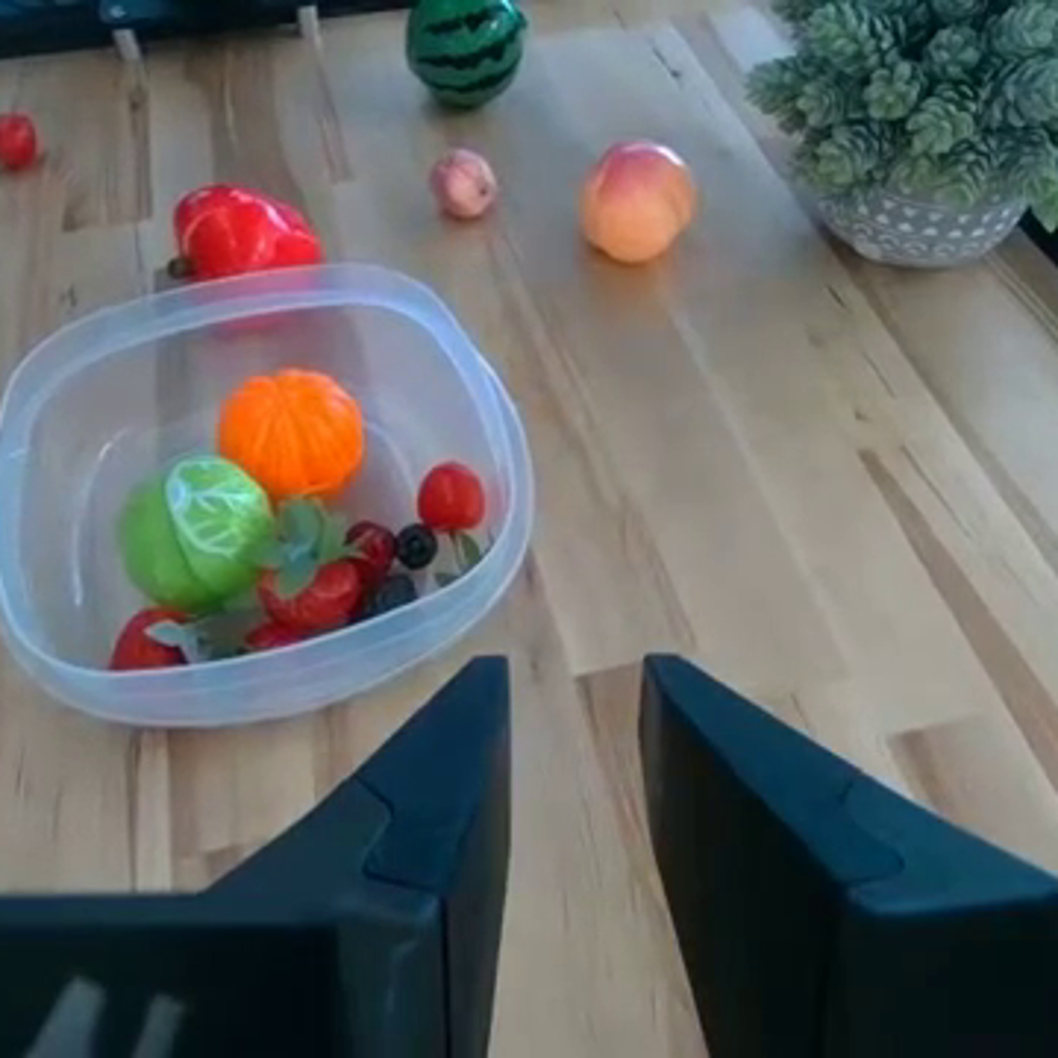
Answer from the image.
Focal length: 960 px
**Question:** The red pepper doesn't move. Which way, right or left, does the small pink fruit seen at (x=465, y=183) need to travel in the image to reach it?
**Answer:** left

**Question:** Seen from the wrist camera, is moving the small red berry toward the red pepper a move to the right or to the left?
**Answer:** right

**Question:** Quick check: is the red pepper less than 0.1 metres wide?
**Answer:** Yep.

